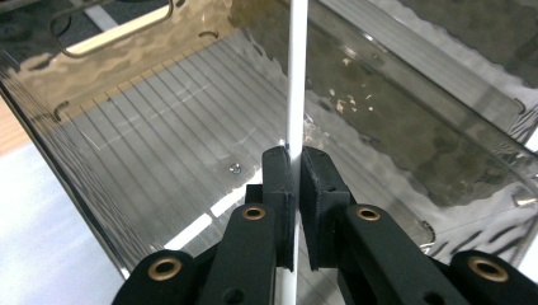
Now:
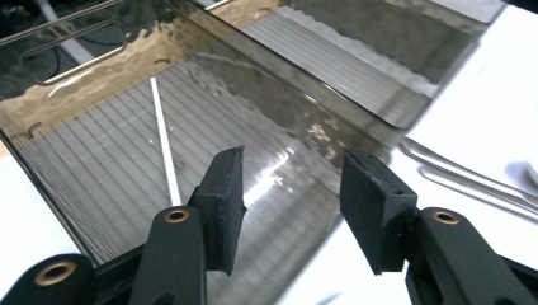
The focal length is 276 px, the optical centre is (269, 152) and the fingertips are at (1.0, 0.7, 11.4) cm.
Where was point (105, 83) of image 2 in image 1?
[143, 57]
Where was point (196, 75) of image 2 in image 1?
[251, 55]
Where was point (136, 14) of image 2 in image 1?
out of view
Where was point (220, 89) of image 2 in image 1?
[280, 76]
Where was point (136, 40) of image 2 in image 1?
[182, 5]
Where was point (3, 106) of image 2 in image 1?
[24, 79]
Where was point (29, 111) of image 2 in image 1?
[55, 87]
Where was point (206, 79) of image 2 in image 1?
[264, 61]
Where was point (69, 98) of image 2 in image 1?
[100, 73]
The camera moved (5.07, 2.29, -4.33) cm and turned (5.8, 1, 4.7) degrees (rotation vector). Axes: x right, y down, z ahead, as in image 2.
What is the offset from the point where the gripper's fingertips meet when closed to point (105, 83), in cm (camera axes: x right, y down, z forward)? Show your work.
In image 1: (143, 57)
Lens distortion: small
Without the rotation = (143, 57) rotated by (-5.8, -1, -4.7) degrees = (135, 97)
Disparity in x = 135 - 105 = 30 px
Pixels from centre = 135 - 269 = -134 px
Depth = (focal length * move right - pixels from centre * move ahead) / disparity = (276 * 5.07 - (-134) * (-4.33)) / 30 = (1399.32 - 580.22) / 30 = 819.1 / 30 = 27.3 cm
Right of the camera = (x - centre x) * depth / focal length = (105 - 269) * 27.3 / 276 = -16.2 cm
Down from the camera = (y - centre y) * depth / focal length = (83 - 152) * 27.3 / 276 = -6.8 cm
From the fingertips = (right, down, depth) - fingertips = (-16.2, -6.8, 27.3) - (1.0, 0.7, 11.4) = (-17.2, -7.5, 15.9) cm
Between the fingers? no
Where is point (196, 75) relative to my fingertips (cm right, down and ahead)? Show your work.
In image 1: (251, 55)
Lens distortion: small
Without the rotation = (251, 55) rotated by (-5.8, -1, -4.7) degrees = (240, 87)
Disparity in x = 240 - 196 = 44 px
Pixels from centre = 240 - 269 = -29 px
Depth = (focal length * move right - pixels from centre * move ahead) / disparity = (276 * 5.07 - (-29) * (-4.33)) / 44 = (1399.32 - 125.57) / 44 = 1273.75 / 44 = 28.9 cm
Right of the camera = (x - centre x) * depth / focal length = (196 - 269) * 28.9 / 276 = -7.6 cm
Down from the camera = (y - centre y) * depth / focal length = (75 - 152) * 28.9 / 276 = -8.1 cm
From the fingertips = (right, down, depth) - fingertips = (-7.6, -8.1, 28.9) - (1.0, 0.7, 11.4) = (-8.6, -8.8, 17.5) cm
Between the fingers? no
